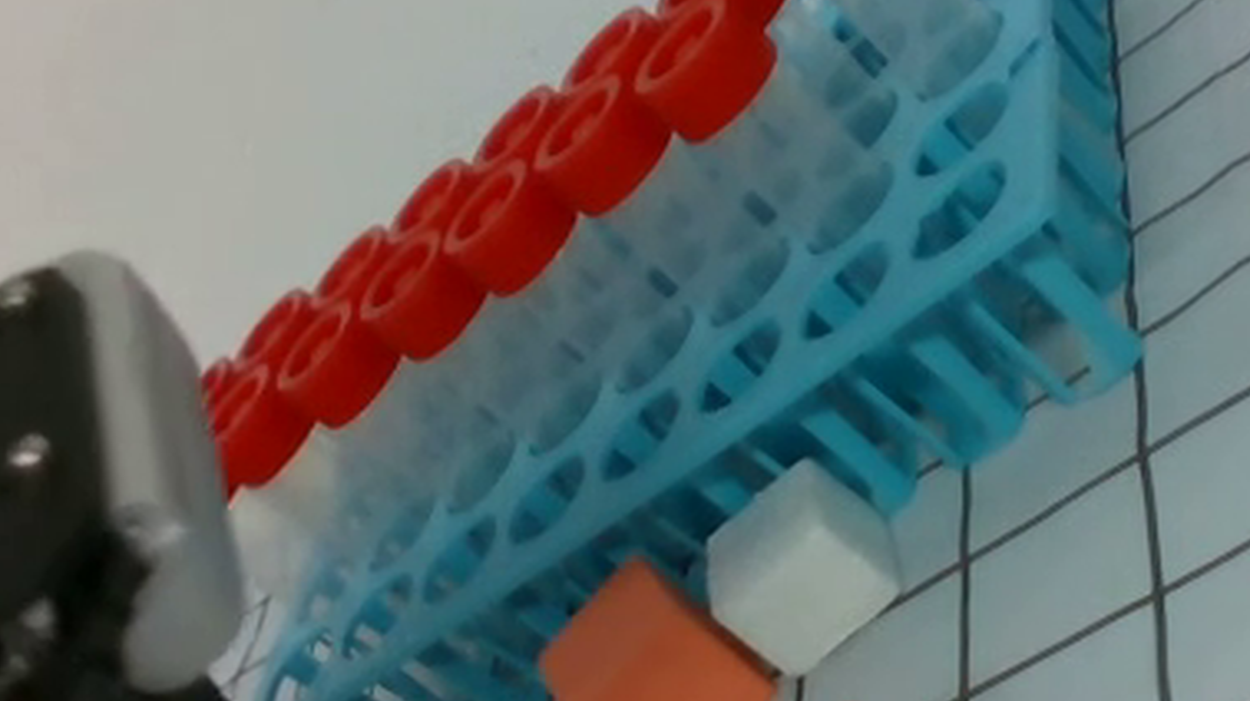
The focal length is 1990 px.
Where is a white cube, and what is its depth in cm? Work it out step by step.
Position in the image: (805, 567)
Edge pixels: (734, 635), (865, 504)
Apparent size = √((865 − 734)² + (635 − 504)²) = 185 px
Actual size ≈ 4.2 cm
Distance = focal length × actual size / apparent size = 1990 × 4.2 / 185 = 45.2 cm
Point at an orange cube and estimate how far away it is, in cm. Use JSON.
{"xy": [649, 679], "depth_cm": 44.8}
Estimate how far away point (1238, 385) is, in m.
0.406
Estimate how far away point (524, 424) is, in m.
0.512
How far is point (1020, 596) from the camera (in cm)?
41.4
